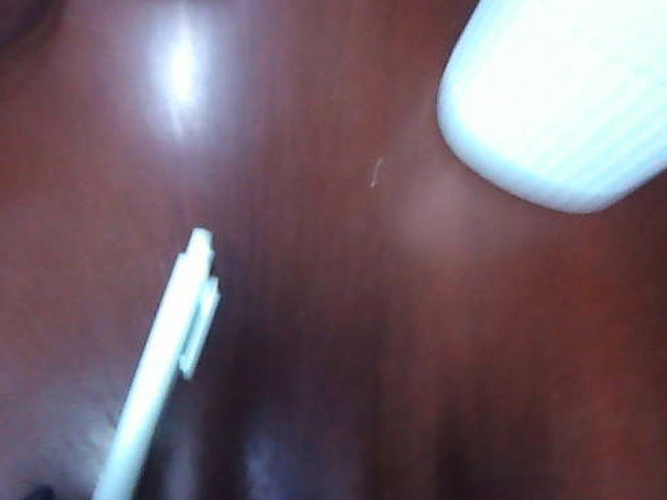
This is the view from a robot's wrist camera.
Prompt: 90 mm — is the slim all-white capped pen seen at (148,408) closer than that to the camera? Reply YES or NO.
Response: NO

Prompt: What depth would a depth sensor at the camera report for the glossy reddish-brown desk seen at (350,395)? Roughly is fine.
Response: Around 191 mm.

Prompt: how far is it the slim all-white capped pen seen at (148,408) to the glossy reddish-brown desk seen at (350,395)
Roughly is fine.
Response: Around 61 mm, point to point.

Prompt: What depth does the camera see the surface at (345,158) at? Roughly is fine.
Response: Looks like 215 mm.

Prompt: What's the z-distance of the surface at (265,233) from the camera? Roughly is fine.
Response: 202 mm, roughly.

